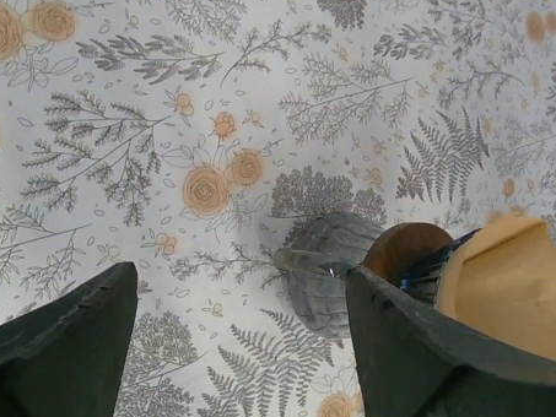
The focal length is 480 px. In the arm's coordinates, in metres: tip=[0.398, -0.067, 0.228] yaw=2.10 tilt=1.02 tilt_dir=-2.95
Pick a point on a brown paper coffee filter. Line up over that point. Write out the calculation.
Brown paper coffee filter: at (506, 285)
Where the gripper would land: (97, 257)
Offset right in the image ≈ 0.221 m
Offset up in the image ≈ -0.014 m
Image right, in the arm's axes = (cos(yaw), sin(yaw)) = (cos(2.10), sin(2.10)) = (-0.505, 0.863)
Image up, in the arm's axes = (-sin(yaw), cos(yaw)) = (-0.863, -0.505)
Move = offset right * image right + offset up * image up = 0.221 * (-0.505, 0.863) + (-0.014) * (-0.863, -0.505) = (-0.100, 0.198) m
Goal = tip + move = (0.398, -0.067) + (-0.100, 0.198) = (0.298, 0.131) m
Length of the move = sqrt((-0.100)^2 + 0.198^2) = 0.222 m
Already lined up (within 0.02 m)? 0.222 >= 0.02, so no
